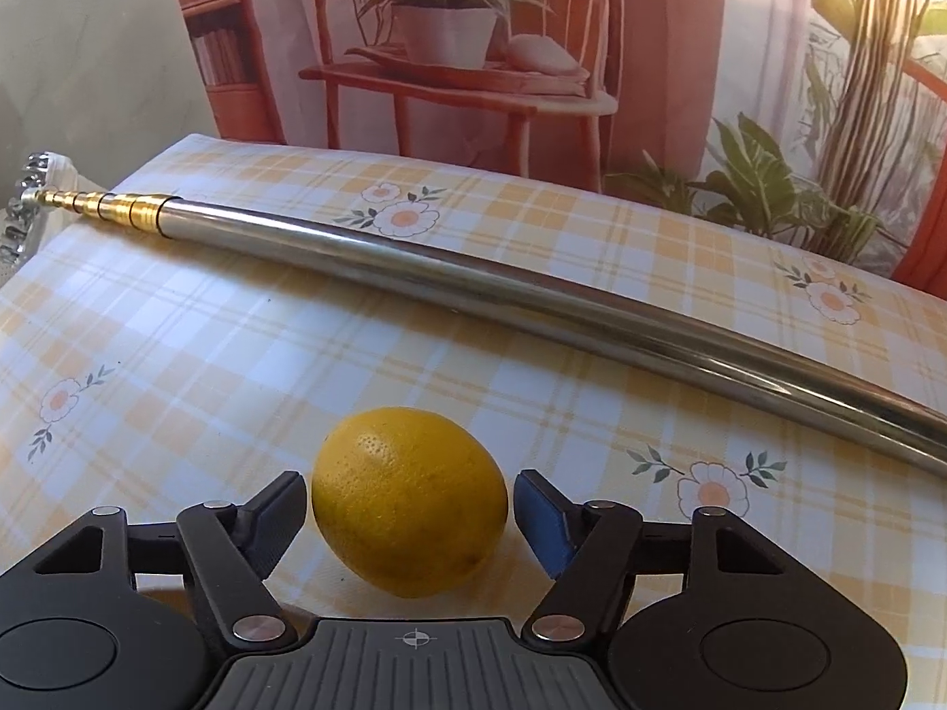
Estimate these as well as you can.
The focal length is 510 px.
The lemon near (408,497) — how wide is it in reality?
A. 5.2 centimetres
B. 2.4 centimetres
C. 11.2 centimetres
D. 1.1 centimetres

A

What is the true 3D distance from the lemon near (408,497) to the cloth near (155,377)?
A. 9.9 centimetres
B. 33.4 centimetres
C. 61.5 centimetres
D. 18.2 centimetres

D

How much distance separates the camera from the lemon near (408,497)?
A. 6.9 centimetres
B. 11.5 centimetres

B

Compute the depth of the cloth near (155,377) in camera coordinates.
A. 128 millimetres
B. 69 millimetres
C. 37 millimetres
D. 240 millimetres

D

